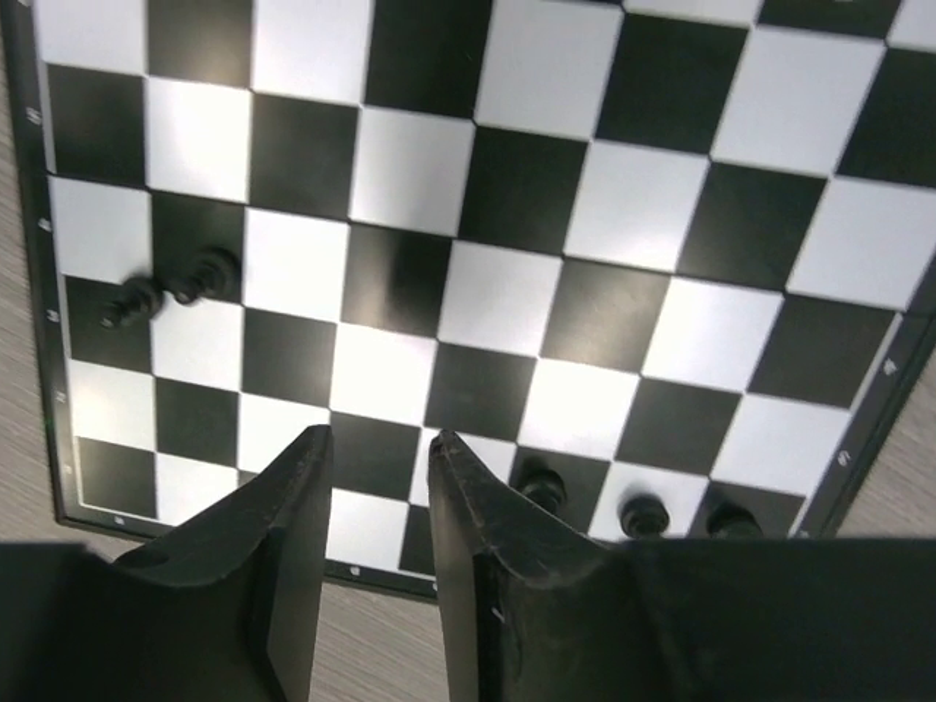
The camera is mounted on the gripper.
**does the gripper need to shift left to line up with the black pawn at x=135, y=306
Format: JSON**
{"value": true}

**Do you know how far the fingertips are from the glossy checkered board at x=584, y=215 in centimetres? Roughly is fine. Format: JSON**
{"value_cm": 9}

**Depth to the black pawn at x=135, y=306, please. Use centimetres. Roughly is fine. Format: JSON**
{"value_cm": 20}

